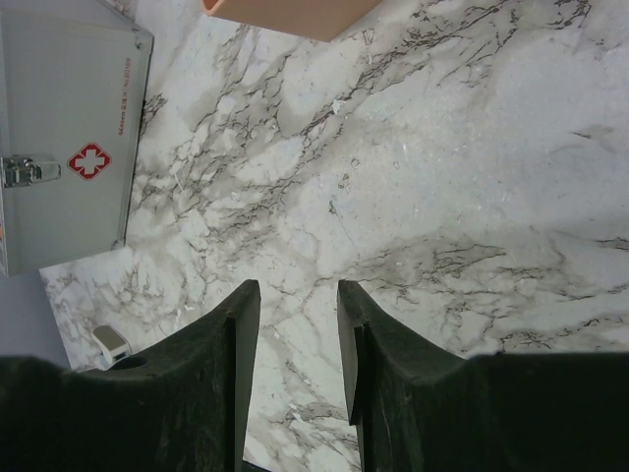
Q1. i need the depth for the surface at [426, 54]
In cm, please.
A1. 20.2

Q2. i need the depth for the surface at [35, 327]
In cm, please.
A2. 72.8

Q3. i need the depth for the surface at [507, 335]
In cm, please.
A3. 21.0

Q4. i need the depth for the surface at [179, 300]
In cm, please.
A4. 41.9

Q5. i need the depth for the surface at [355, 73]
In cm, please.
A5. 22.9

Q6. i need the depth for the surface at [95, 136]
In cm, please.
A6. 35.3

